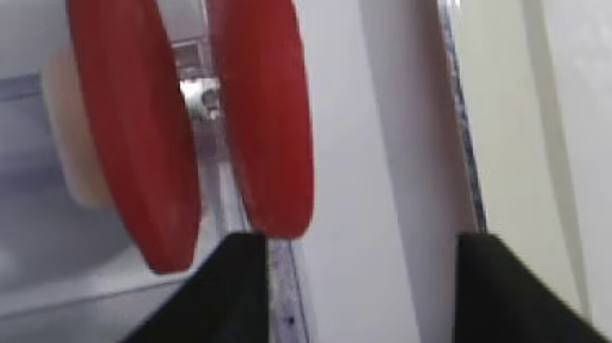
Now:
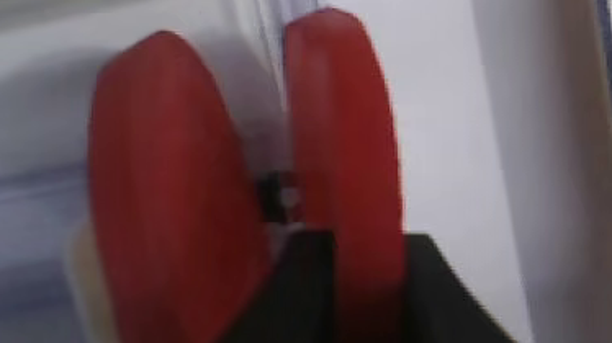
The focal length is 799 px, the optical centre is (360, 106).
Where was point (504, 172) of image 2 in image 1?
[376, 86]
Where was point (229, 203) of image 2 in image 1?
[164, 75]
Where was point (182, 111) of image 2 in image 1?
out of view
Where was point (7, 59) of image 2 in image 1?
out of view
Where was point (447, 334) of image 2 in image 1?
on the gripper
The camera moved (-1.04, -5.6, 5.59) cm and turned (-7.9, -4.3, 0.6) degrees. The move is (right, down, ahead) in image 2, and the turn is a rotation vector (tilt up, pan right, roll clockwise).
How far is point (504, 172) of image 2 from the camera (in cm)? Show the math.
In image 1: (376, 86)
Lens distortion: small
With the camera's turn undone = (376, 86) rotated by (7.9, 4.3, -0.6) degrees = (436, -26)
Disparity in y = -26 - 172 = -198 px
Pixels from centre = -26 - 106 = -132 px
Depth = (focal length * move down - pixels from centre * move ahead) / disparity = (799 * (-5.6) - (-132) * 5.59) / (-198) = (-4474.4 - (-737.88)) / (-198) = -3736.52 / (-198) = 18.9 cm
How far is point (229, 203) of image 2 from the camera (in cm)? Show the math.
In image 1: (164, 75)
Lens distortion: small
With the camera's turn undone = (164, 75) rotated by (7.9, 4.3, -0.6) degrees = (223, -34)
Disparity in y = -34 - 203 = -237 px
Pixels from centre = -34 - 106 = -140 px
Depth = (focal length * move down - pixels from centre * move ahead) / disparity = (799 * (-5.6) - (-140) * 5.59) / (-237) = (-4474.4 - (-782.6)) / (-237) = -3691.8 / (-237) = 15.6 cm
